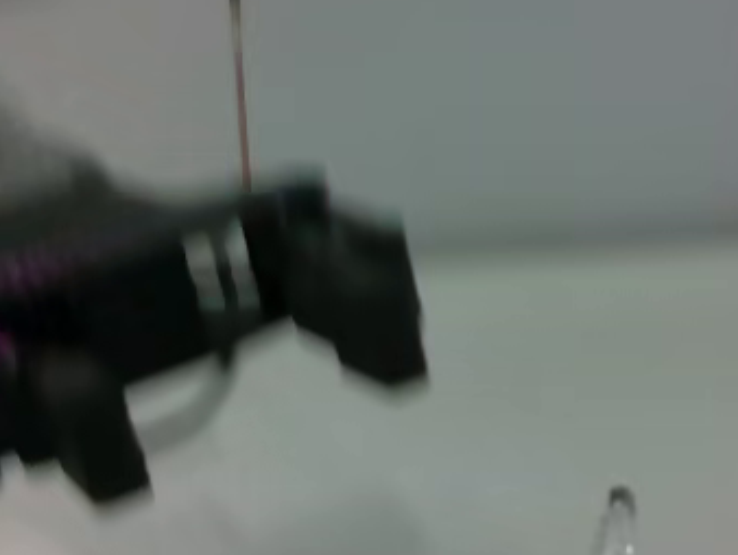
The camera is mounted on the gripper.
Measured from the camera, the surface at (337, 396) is 64 cm away.
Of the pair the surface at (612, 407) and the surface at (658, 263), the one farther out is the surface at (658, 263).
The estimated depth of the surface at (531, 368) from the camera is 66 cm.
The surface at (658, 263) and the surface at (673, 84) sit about 11 cm from each other.
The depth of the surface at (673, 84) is 78 cm.
